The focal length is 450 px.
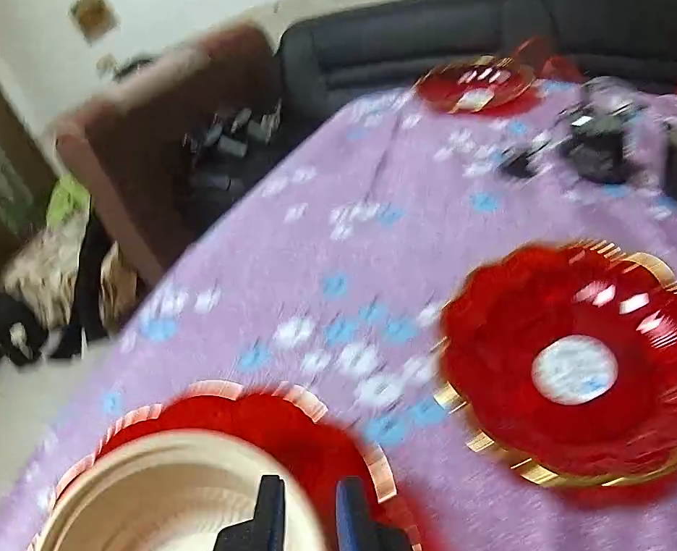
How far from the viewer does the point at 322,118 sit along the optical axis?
1.542m

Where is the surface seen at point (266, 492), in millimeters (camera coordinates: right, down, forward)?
(-19, 57, 106)

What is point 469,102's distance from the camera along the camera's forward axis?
1.849 ft

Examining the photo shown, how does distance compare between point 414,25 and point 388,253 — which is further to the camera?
point 414,25

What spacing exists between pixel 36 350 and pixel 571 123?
2536 mm

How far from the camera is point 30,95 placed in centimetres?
244.0

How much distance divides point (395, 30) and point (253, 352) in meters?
1.387

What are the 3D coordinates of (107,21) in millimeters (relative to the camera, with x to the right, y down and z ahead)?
(-1170, -1460, 1889)

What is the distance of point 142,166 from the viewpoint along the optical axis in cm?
125.0

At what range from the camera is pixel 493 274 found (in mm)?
266

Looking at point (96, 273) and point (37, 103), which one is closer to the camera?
point (96, 273)

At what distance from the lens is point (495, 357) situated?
239 millimetres

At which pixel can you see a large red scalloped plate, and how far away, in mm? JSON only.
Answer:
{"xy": [312, 438], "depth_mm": 184}

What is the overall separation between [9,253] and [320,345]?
3.176 meters

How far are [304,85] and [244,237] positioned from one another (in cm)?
129.9

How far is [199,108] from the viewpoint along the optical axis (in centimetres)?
140.9

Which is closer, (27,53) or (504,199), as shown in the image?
(504,199)

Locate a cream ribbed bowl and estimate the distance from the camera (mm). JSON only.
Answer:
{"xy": [166, 524], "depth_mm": 169}

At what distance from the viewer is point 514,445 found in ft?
0.582
